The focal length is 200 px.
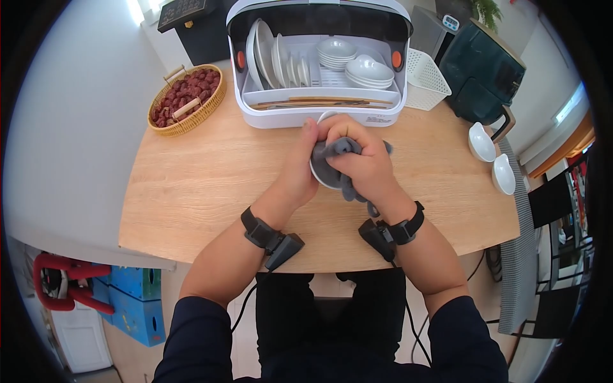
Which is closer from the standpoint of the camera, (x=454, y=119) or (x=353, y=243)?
(x=353, y=243)

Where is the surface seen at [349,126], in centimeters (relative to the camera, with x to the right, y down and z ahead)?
(5.8, -8.0, 22.2)

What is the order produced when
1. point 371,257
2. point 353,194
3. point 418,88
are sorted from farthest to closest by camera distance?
point 418,88 > point 371,257 > point 353,194

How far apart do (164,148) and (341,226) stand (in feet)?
1.62

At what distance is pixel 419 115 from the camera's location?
429 mm

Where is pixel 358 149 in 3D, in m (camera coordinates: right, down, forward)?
(0.069, -0.053, 0.230)

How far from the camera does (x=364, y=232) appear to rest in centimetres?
29.4

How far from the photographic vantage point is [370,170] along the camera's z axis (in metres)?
0.22

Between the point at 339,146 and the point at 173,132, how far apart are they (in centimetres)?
45.6

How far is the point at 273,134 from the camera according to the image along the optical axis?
0.43 meters

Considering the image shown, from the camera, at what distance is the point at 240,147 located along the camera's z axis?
421 mm

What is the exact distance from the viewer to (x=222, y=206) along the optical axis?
0.38 m

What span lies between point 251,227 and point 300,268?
11.5 centimetres

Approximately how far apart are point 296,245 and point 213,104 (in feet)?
1.38

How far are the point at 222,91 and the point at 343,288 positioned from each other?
3.540 feet

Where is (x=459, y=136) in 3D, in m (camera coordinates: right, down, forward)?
(0.442, -0.158, 0.401)

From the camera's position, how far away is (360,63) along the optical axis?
1.213 feet

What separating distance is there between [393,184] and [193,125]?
49.1cm

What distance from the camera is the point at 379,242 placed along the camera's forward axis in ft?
0.97

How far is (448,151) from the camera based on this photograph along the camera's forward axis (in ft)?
1.29

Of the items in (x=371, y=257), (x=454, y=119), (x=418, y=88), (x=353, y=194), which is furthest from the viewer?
(x=454, y=119)

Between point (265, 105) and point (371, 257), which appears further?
point (265, 105)

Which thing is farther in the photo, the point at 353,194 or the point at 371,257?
the point at 371,257
